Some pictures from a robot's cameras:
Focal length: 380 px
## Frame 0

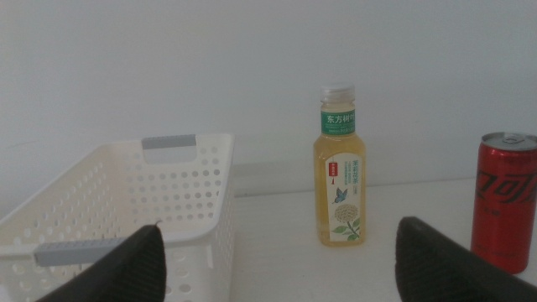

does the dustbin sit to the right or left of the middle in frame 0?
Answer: left
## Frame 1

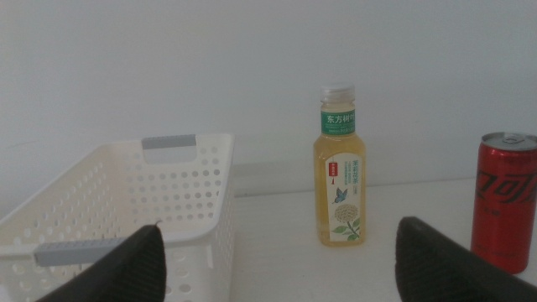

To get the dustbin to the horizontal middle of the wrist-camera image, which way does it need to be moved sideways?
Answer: right
